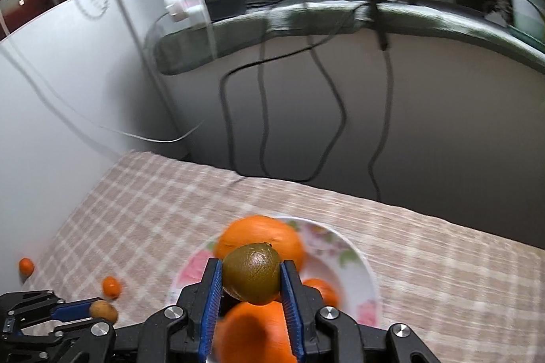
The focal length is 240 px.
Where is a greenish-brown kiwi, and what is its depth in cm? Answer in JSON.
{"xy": [252, 277], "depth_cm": 11.5}
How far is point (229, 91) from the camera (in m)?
0.41
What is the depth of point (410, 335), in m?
0.06
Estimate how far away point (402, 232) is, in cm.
21.5
